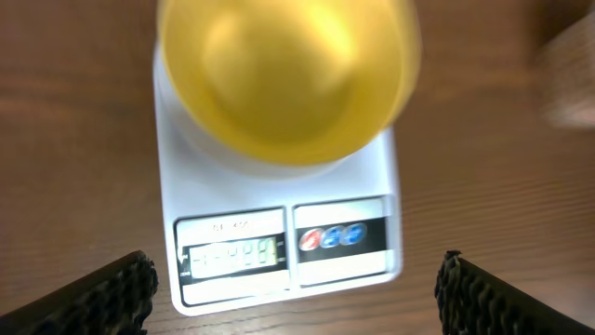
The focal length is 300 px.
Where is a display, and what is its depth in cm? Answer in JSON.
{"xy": [219, 259], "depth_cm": 18.6}
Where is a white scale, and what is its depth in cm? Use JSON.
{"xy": [284, 233], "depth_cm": 19.4}
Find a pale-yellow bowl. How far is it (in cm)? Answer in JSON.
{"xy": [292, 70], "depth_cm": 17.9}
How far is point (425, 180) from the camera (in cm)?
24.1
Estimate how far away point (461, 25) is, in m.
0.261
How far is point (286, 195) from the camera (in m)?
0.194
